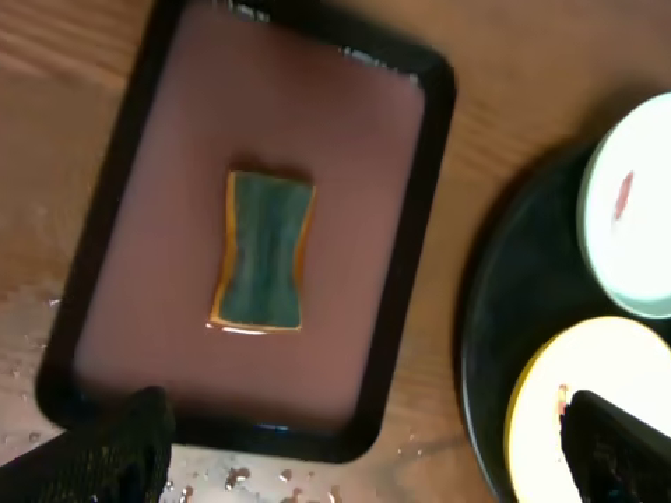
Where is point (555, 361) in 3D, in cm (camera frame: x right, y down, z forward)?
(17.6, 8.8, 34.9)

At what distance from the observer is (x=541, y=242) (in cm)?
35.4

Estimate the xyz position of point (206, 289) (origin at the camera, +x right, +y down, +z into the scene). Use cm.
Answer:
(-8.0, 2.4, 28.9)

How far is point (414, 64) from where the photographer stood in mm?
325

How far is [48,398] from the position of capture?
0.262m

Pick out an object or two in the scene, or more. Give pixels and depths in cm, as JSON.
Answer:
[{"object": "round tray", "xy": [485, 336], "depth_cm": 33.9}, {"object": "rectangular reddish-brown tray", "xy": [141, 210], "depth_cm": 28.0}]

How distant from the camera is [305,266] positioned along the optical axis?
306 millimetres

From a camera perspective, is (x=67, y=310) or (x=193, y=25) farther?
(x=193, y=25)

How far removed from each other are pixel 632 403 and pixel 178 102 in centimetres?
42.5

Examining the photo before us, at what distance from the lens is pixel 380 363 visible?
315mm

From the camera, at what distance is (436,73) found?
325mm

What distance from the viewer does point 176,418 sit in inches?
11.13

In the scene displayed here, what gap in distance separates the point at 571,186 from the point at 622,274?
3.51 inches

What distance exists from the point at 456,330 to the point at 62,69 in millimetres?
307

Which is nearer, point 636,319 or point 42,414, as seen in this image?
point 42,414

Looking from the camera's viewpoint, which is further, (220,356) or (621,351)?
(621,351)

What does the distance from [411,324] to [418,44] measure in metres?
0.201

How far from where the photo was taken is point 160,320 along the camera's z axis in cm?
28.2
